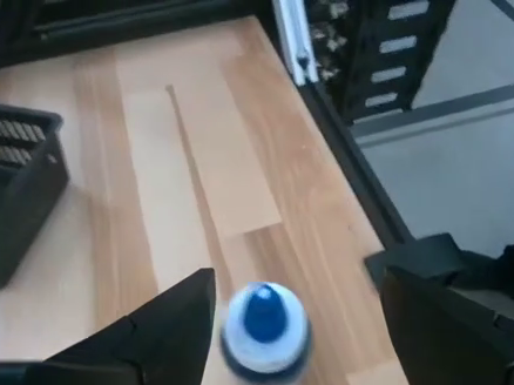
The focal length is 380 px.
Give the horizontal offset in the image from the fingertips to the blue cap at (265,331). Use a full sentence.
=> Compared with the fingertips, the blue cap at (265,331) sits off to the side by 1.1 centimetres left.
